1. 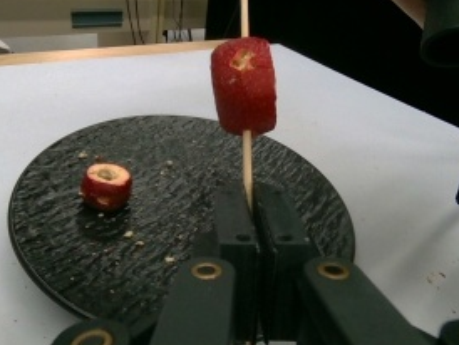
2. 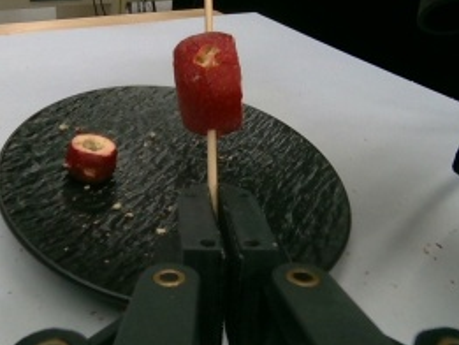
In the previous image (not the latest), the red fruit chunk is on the left.
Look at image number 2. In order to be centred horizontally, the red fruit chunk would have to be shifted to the right.
